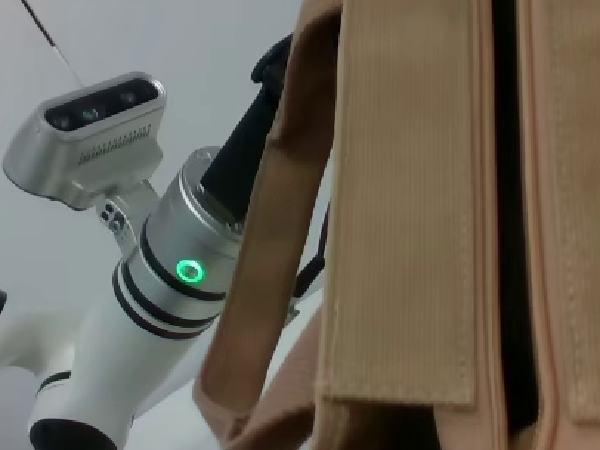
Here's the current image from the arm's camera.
Question: What's the distance from my viewpoint to pixel (18, 14) in centimetres? Roughly is fine. Spell it out.
Answer: eighty-four centimetres

Question: Tell me the distance from the viewpoint to pixel (46, 84). (Unit: centimetres) Roughly is fine. Spell it out.
Answer: eighty-five centimetres

Question: distance from camera to pixel (84, 56) in centimetres? Roughly is fine. Spell it out.
Answer: eighty-six centimetres

